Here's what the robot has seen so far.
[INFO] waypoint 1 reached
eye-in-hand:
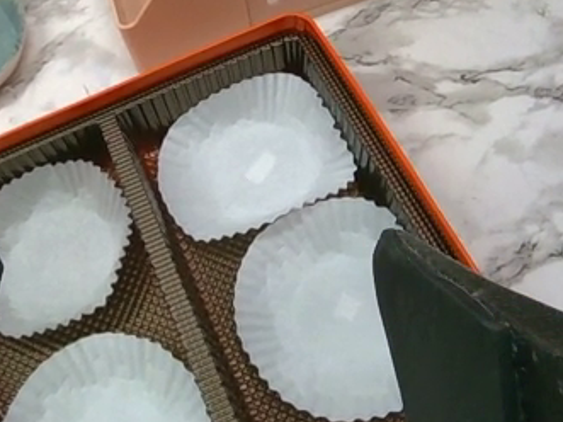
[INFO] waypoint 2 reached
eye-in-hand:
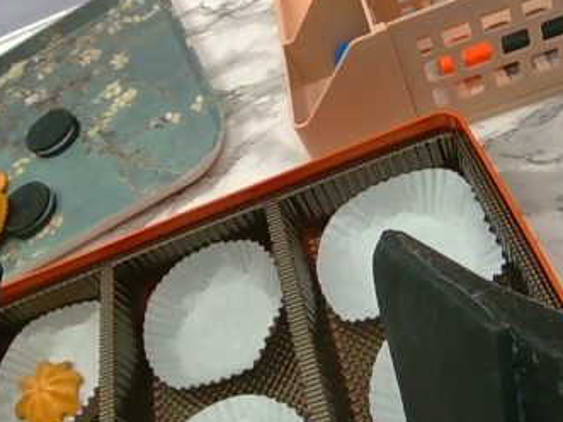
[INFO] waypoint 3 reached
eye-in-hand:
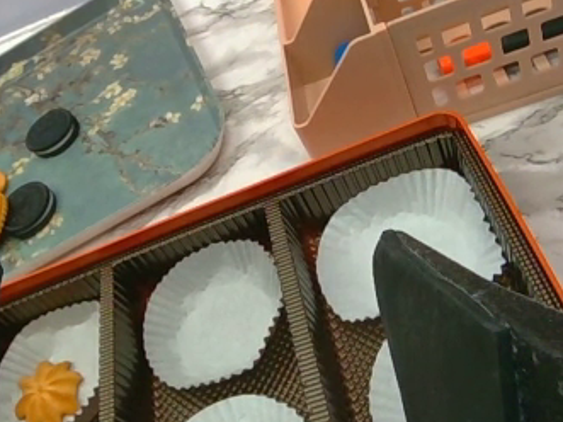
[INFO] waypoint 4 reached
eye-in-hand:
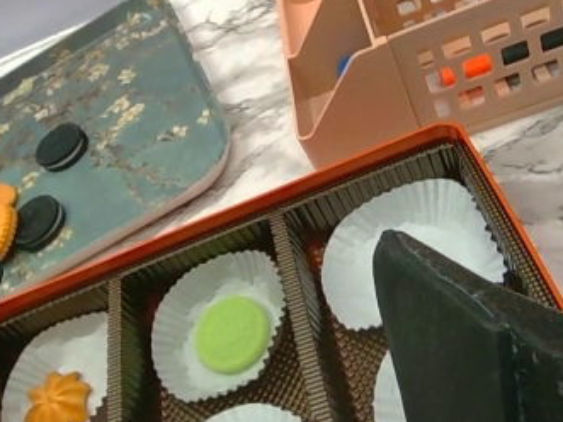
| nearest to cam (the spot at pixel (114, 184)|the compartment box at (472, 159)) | The compartment box at (472, 159). |
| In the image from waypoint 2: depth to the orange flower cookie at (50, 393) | 38 cm. |
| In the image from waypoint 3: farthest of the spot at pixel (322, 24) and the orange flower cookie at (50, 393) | The spot at pixel (322, 24). |
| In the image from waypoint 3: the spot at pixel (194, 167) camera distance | 45 cm. |
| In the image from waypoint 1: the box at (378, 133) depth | 29 cm. |
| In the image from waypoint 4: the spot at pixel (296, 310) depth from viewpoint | 33 cm. |
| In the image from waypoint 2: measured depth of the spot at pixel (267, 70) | 51 cm. |
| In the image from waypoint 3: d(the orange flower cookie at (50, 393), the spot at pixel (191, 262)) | 11 cm. |
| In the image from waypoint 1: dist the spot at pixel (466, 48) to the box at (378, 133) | 11 cm. |
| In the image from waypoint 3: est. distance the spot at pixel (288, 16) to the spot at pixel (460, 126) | 20 cm. |
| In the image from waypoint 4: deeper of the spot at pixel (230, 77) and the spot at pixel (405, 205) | The spot at pixel (230, 77). |
